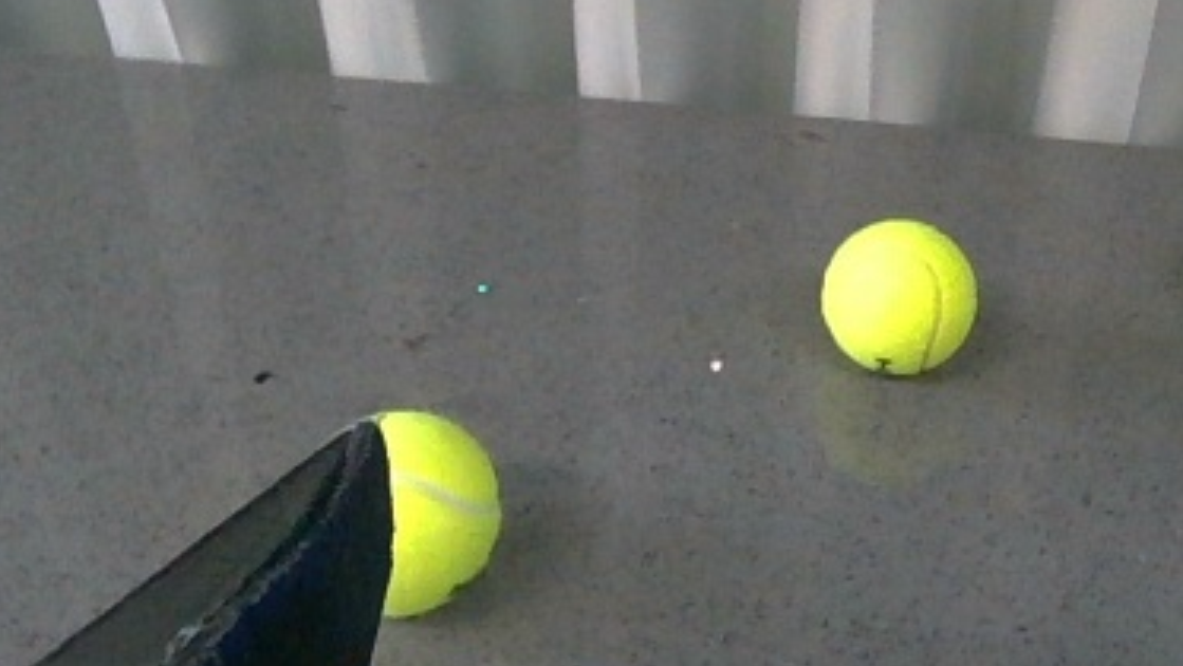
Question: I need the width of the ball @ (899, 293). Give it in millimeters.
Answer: 65 mm

